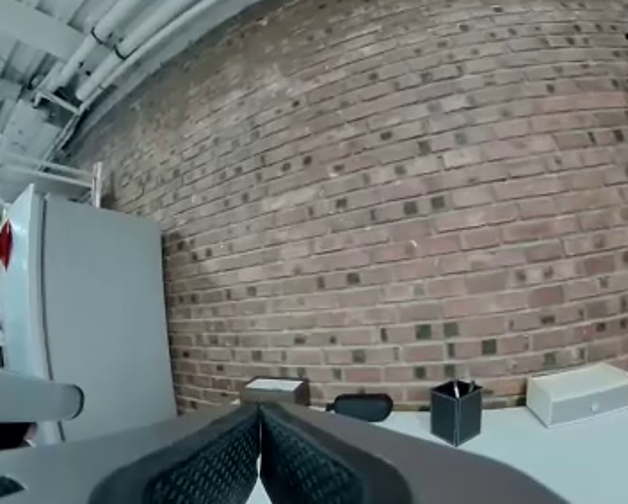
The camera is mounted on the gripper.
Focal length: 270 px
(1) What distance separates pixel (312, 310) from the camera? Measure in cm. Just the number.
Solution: 85.4
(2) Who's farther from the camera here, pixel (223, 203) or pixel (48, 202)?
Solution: pixel (223, 203)
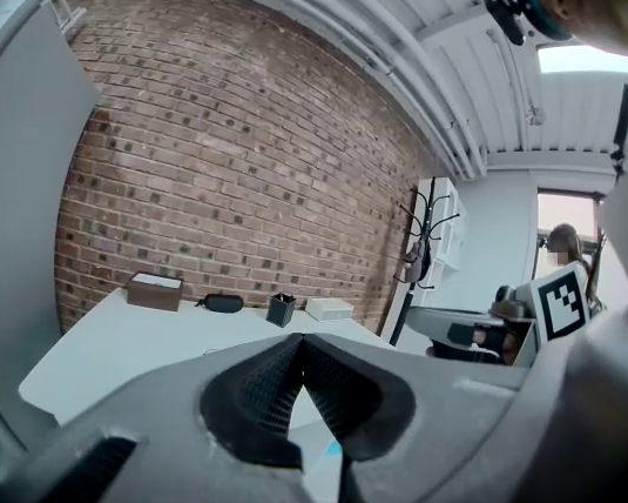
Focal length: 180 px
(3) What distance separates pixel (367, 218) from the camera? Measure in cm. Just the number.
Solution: 120.3
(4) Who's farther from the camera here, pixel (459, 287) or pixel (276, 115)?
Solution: pixel (459, 287)
